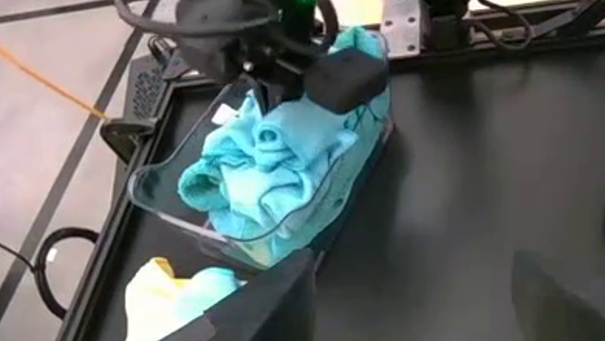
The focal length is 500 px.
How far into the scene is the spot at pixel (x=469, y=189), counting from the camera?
Its depth is about 0.478 meters.
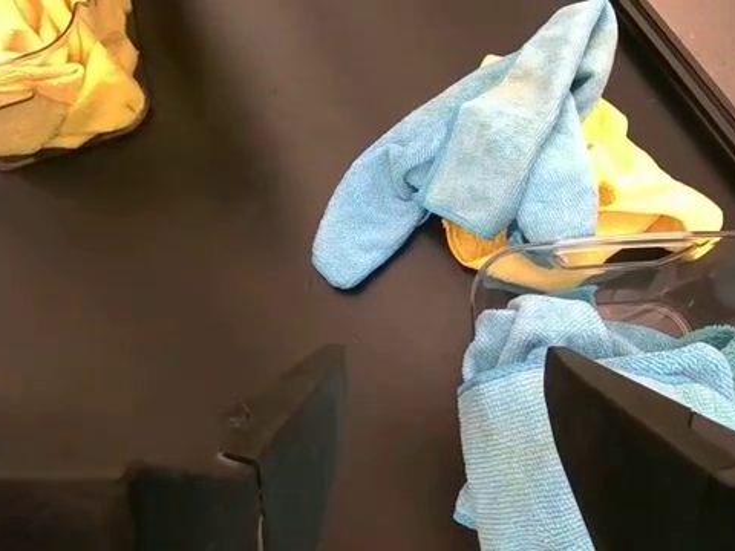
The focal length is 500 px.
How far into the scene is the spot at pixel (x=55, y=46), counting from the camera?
Its depth is about 0.352 meters.
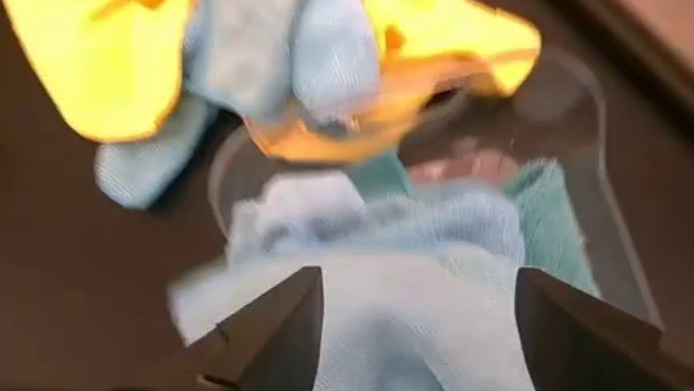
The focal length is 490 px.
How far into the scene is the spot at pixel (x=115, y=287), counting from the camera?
Its depth is about 0.320 meters.
